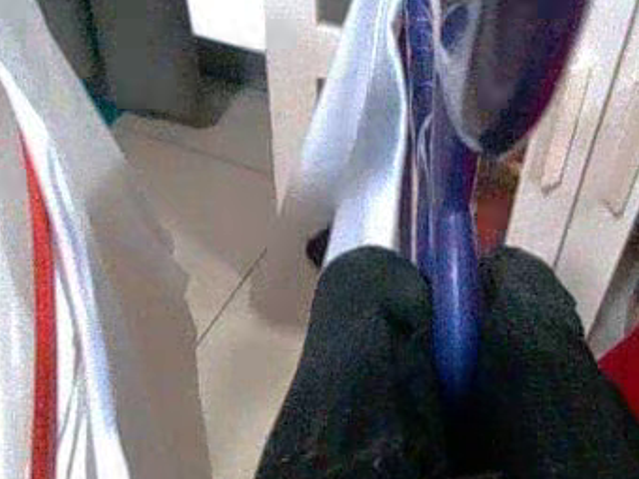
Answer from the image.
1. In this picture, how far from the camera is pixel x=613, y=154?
67.3 cm.
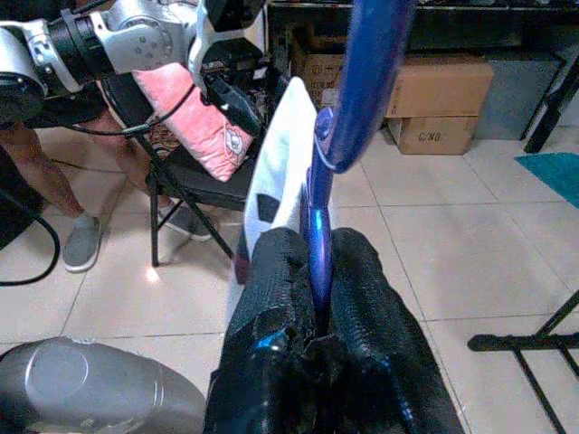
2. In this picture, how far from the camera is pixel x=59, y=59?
33.1 cm.
